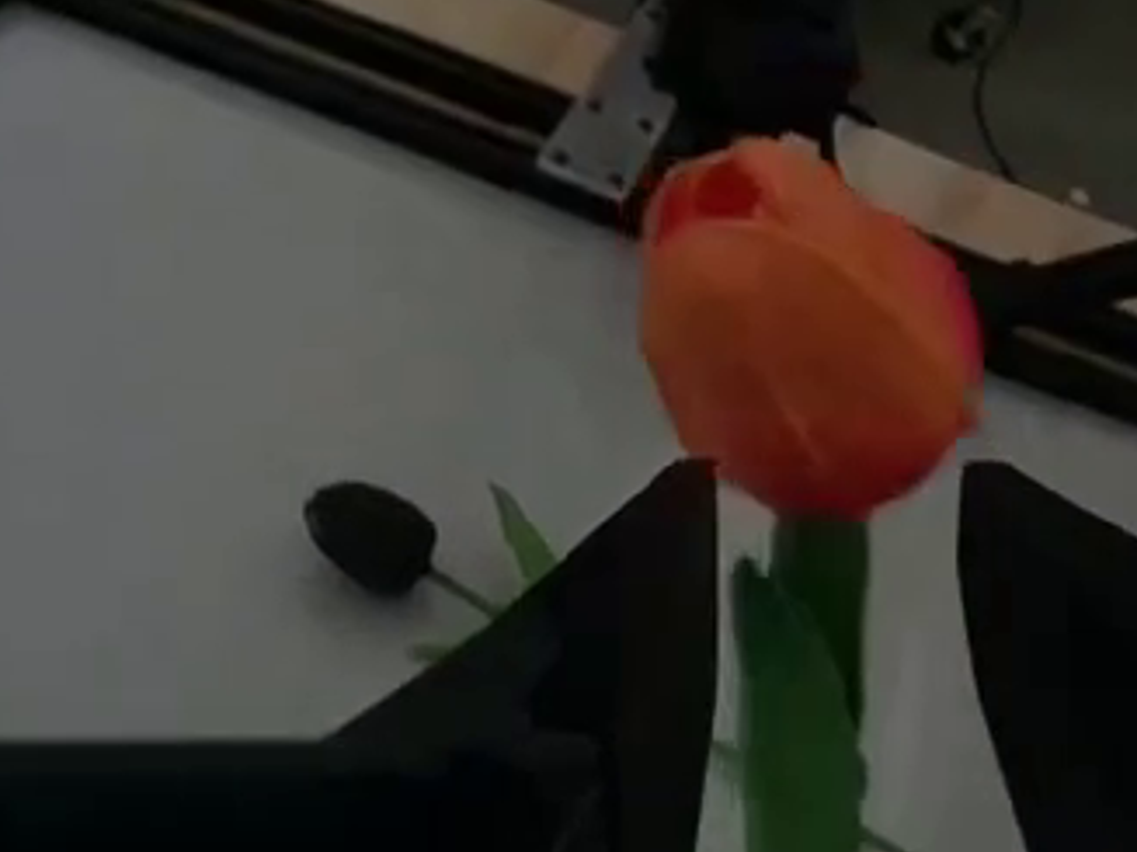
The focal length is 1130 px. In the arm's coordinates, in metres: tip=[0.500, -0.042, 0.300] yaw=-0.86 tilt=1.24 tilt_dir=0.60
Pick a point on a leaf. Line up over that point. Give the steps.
Leaf: pixel (815, 752)
Where the gripper would land: (845, 520)
Offset right in the image ≈ 0.007 m (measured in the arm's xy plane; from this camera angle, the point appears left of the landing spot)
Offset up in the image ≈ -0.007 m
Image right, in the arm's axes = (cos(yaw), sin(yaw)) = (cos(-0.86), sin(-0.86)) = (0.652, -0.758)
Image up, in the arm's axes = (-sin(yaw), cos(yaw)) = (0.758, 0.652)
Move = offset right × image right + offset up × image up = 0.007 × (0.652, -0.758) + (-0.007) × (0.758, 0.652) = (-0.001, -0.010) m
Target = tip + move = (0.500, -0.042) + (-0.001, -0.010) = (0.499, -0.052) m
Distance to move = √((-0.001)² + (-0.010)²) = 0.010 m
Lined up already (within 0.02 m)? 0.010 < 0.02, so yes
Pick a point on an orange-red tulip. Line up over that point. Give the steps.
Orange-red tulip: pixel (808, 307)
Where the gripper would land: (845, 520)
Offset right in the image ≈ -0.011 m
Offset up in the image ≈ 0.008 m
Image right, in the arm's axes = (cos(yaw), sin(yaw)) = (cos(-0.86), sin(-0.86)) = (0.652, -0.758)
Image up, in the arm's axes = (-sin(yaw), cos(yaw)) = (0.758, 0.652)
Move = offset right × image right + offset up × image up = -0.011 × (0.652, -0.758) + 0.008 × (0.758, 0.652) = (-0.001, 0.014) m
Target = tip + move = (0.500, -0.042) + (-0.001, 0.014) = (0.499, -0.028) m
Distance to move = √((-0.001)² + 0.014²) = 0.014 m
Lined up already (within 0.02 m)? 0.014 < 0.02, so yes
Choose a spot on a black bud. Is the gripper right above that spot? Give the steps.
Black bud: pixel (373, 533)
Where the gripper would land: (845, 520)
Offset right in the image ≈ -0.065 m
Offset up in the image ≈ 0.176 m
Image right, in the arm's axes = (cos(yaw), sin(yaw)) = (cos(-0.86), sin(-0.86)) = (0.652, -0.758)
Image up, in the arm's axes = (-sin(yaw), cos(yaw)) = (0.758, 0.652)
Move = offset right × image right + offset up × image up = -0.065 × (0.652, -0.758) + 0.176 × (0.758, 0.652) = (0.091, 0.164) m
Target = tip + move = (0.500, -0.042) + (0.091, 0.164) = (0.591, 0.122) m
Distance to move = √(0.091² + 0.164²) = 0.188 m
Lined up (within 0.02 m)? 0.188 ≥ 0.02, so no
